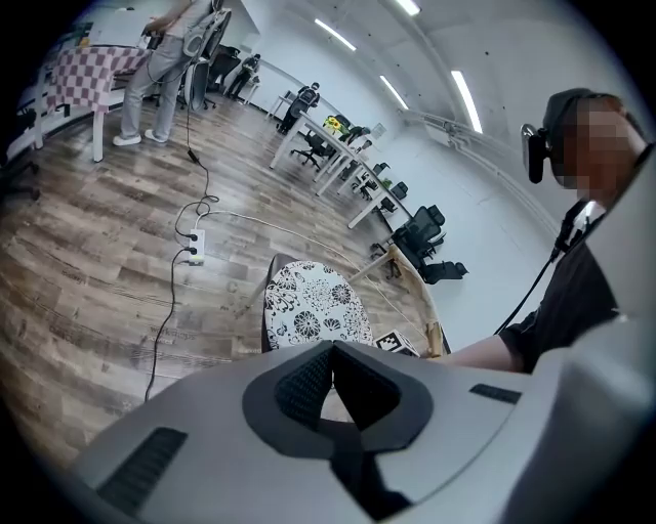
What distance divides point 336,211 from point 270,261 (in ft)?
5.23

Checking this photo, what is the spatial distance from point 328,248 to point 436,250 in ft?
8.92

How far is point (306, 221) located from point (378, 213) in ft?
10.86

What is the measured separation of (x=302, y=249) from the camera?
4.177ft

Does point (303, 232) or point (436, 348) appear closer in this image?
point (436, 348)

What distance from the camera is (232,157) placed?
130.2 centimetres

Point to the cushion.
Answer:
(313, 302)

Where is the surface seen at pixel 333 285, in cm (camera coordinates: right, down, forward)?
(0.8, 7.8, 56.8)

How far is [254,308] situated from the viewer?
0.74m

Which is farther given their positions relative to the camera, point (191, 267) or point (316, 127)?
point (316, 127)

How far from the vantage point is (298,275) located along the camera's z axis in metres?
0.50

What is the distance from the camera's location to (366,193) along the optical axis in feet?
14.43

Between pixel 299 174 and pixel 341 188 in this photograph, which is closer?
pixel 299 174

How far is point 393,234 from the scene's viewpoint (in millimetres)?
2165

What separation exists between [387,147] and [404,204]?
294.4cm

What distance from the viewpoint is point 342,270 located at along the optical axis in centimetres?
149.1

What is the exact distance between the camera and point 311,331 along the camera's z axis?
1.388 feet

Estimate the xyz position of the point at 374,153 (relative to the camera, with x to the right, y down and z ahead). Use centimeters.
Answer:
(158.1, -410.7, 486.8)
